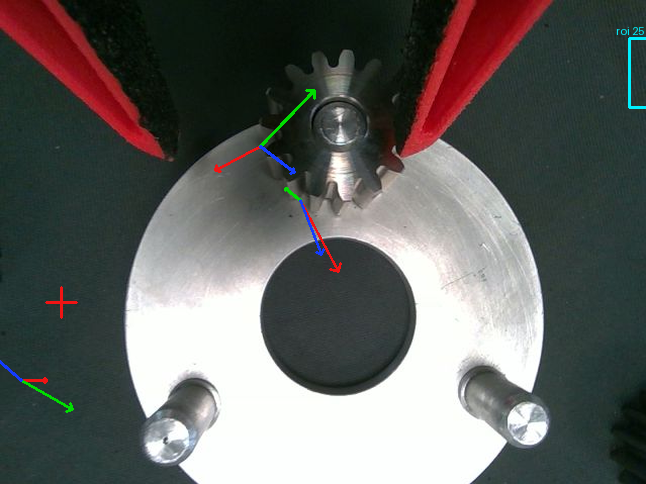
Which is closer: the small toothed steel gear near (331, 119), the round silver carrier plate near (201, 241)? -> Of the small toothed steel gear near (331, 119) and the round silver carrier plate near (201, 241), the lower depth value goes to the small toothed steel gear.
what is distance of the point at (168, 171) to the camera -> The point at (168, 171) lies at roughly 13.3 cm from the camera.
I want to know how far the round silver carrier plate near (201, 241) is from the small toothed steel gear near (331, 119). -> Taking depth into account, the round silver carrier plate near (201, 241) and the small toothed steel gear near (331, 119) are 6.0 cm apart.
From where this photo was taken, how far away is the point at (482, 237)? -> The camera sees the point at (482, 237) at a depth of 12.9 cm.
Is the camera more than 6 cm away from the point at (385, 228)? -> yes
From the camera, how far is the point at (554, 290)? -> In this image, the depth of the point at (554, 290) is roughly 13.4 cm.
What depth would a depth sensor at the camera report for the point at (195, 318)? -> From the viewpoint of this photo, the point at (195, 318) is 12.5 cm away.
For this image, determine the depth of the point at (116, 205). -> Seen from the camera, the point at (116, 205) lies at a depth of 13.2 cm.
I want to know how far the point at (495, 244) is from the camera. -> Looking through the camera, the point at (495, 244) is about 12.9 cm away.
